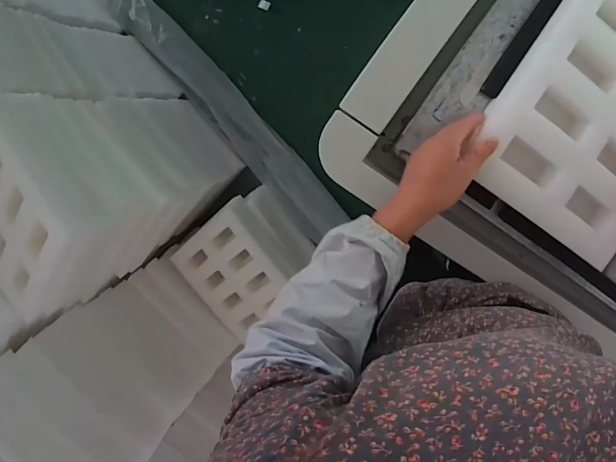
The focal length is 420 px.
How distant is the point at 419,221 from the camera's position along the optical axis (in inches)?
15.55

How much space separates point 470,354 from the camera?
23.5 cm

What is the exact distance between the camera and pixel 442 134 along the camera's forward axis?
40.3 cm

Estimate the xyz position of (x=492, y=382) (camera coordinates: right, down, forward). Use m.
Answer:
(0.098, 0.088, 0.209)

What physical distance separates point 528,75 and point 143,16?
1.246 m

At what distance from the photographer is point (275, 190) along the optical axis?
1.275 metres

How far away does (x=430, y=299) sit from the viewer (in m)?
0.464

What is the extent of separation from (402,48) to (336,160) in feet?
0.506

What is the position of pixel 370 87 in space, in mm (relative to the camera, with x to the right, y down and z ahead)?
(70, -167, 466)

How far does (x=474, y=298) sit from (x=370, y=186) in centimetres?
17.8

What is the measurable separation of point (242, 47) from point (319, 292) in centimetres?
113.6

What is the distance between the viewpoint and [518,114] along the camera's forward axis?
393 millimetres

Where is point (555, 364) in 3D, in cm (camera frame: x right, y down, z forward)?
(14.1, 8.4, 21.0)

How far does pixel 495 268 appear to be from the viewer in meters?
0.493

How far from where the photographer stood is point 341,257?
1.290 ft

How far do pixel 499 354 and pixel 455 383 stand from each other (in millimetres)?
37

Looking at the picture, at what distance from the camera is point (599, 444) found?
0.171 m
